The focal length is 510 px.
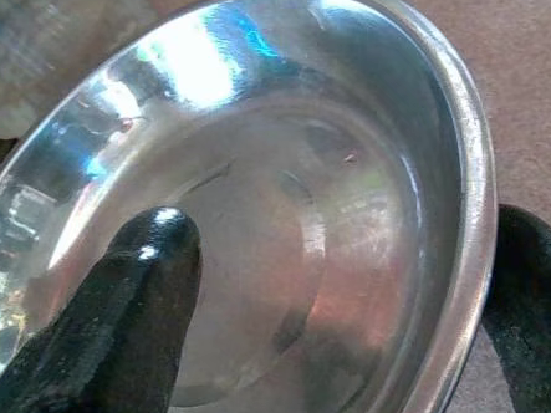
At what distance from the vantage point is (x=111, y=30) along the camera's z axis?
0.21m

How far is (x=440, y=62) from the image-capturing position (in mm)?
98

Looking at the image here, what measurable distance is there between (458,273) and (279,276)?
0.07m

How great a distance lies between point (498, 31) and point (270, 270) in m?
0.09

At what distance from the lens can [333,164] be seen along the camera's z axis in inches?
5.41

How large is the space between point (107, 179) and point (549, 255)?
5.75 inches

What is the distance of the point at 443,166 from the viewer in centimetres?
9.8

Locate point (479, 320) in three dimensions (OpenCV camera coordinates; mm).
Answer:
(29, 16, 69)

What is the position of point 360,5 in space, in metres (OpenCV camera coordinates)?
(0.020, -0.048, 0.118)

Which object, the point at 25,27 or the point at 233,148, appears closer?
the point at 233,148

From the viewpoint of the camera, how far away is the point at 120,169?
0.18 meters

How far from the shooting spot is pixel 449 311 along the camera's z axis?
0.229 feet

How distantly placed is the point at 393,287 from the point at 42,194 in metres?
0.13

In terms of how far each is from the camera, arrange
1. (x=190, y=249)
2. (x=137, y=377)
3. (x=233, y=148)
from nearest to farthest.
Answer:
(x=137, y=377) → (x=190, y=249) → (x=233, y=148)

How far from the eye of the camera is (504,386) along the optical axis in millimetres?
91

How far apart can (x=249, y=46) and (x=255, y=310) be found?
0.261 ft

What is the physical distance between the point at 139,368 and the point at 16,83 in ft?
0.56

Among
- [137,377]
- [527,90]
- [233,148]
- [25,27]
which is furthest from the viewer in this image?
[25,27]

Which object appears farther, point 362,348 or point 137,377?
point 362,348

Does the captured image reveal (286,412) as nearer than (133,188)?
Yes

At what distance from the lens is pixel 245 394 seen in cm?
12.1

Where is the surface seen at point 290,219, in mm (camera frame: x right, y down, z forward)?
(4, 4, 139)

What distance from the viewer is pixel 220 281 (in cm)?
14.3
